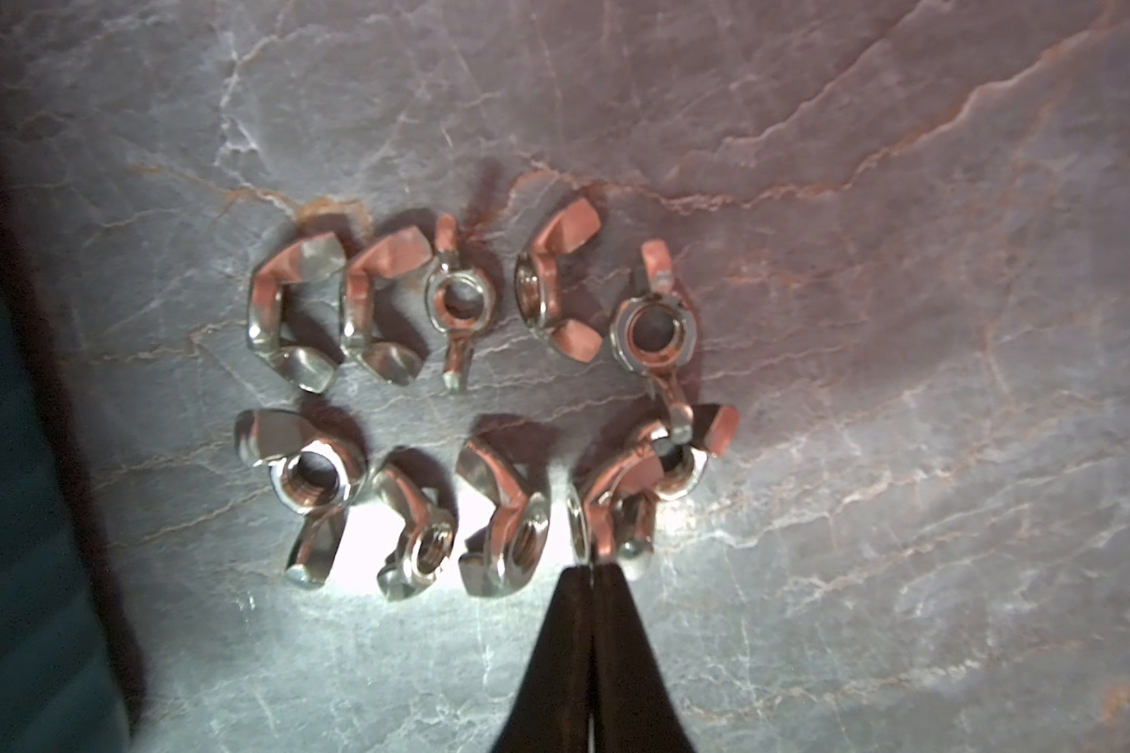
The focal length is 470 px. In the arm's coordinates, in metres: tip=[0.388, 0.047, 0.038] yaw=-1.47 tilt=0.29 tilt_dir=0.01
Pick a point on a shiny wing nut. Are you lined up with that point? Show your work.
Shiny wing nut: pixel (494, 569)
Where the gripper would land: (587, 549)
Error right in the picture ≈ -0.020 m
Error up in the picture ≈ -0.002 m
Picture right, in the arm's axes = (cos(yaw), sin(yaw)) = (cos(-1.47), sin(-1.47)) = (0.101, -0.995)
Picture up, in the arm's axes = (-sin(yaw), cos(yaw)) = (0.995, 0.101)
Move = error right × picture right + error up × picture up = -0.020 × (0.101, -0.995) + (-0.002) × (0.995, 0.101) = (-0.004, 0.020) m
Goal = tip + move = (0.388, 0.047) + (-0.004, 0.020) = (0.384, 0.067) m
Distance to move = √((-0.004)² + 0.020²) = 0.02040 m
Lined up (within 0.02 m)? 0.02040 ≥ 0.02, so no
